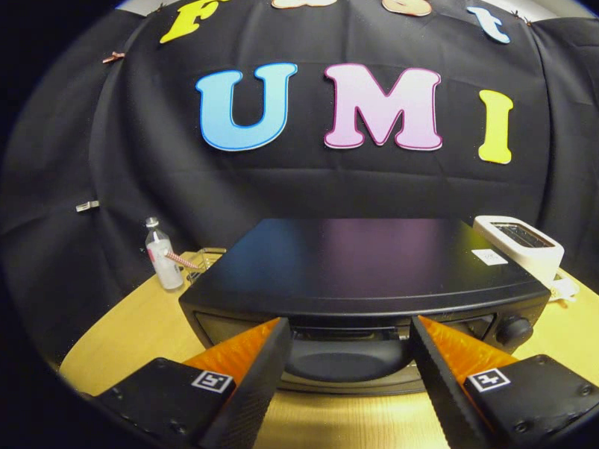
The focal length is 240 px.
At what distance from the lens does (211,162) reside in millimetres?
696

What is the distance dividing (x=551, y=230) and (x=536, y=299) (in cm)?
93.3

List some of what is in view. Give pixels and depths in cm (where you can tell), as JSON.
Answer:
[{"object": "toaster oven", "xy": [360, 273], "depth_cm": 20.2}, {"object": "tabletop", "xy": [140, 325]}]

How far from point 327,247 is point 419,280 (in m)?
0.112

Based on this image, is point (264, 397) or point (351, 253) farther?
point (351, 253)

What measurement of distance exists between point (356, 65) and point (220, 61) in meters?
0.437

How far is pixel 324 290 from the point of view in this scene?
18.2cm

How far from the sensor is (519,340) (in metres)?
0.118

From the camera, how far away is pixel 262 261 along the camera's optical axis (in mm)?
241

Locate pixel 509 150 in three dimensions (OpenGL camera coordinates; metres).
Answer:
(0.697, 0.301, -0.567)

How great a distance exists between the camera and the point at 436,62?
516 millimetres

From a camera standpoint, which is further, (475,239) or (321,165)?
(321,165)

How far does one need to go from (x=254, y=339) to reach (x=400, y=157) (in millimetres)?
666

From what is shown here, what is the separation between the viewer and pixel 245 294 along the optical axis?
185 millimetres

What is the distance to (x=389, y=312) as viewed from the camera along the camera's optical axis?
146mm

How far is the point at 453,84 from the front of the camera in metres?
0.532

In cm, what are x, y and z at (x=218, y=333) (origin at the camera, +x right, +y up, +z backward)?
(-7.5, -10.6, -18.4)

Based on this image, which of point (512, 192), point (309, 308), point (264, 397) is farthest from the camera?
point (512, 192)
